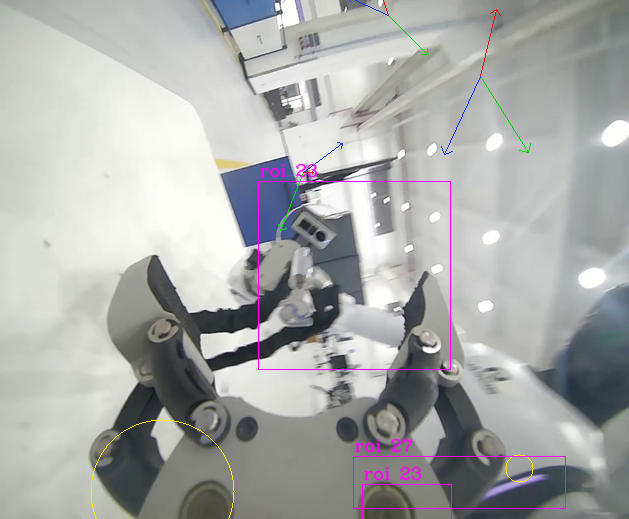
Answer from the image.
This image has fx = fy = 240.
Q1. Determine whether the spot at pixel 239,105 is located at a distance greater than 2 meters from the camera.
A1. yes

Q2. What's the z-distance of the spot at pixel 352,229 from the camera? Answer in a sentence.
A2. From the viewpoint of this photo, the spot at pixel 352,229 is 4.0 meters away.

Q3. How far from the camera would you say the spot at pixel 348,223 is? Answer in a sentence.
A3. From the look of it, the spot at pixel 348,223 is 4.0 meters from the camera.

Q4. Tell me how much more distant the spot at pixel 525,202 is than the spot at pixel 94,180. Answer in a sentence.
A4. The distance from the camera to the spot at pixel 525,202 exceeds that to the spot at pixel 94,180 by 3.3 meters.

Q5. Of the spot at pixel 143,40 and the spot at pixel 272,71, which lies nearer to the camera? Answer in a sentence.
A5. From the camera's viewpoint, the closer of the spot at pixel 143,40 and the spot at pixel 272,71 is the spot at pixel 143,40.

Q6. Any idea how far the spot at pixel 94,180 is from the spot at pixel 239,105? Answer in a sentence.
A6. The distance separating the spot at pixel 94,180 and the spot at pixel 239,105 is roughly 4.7 meters.

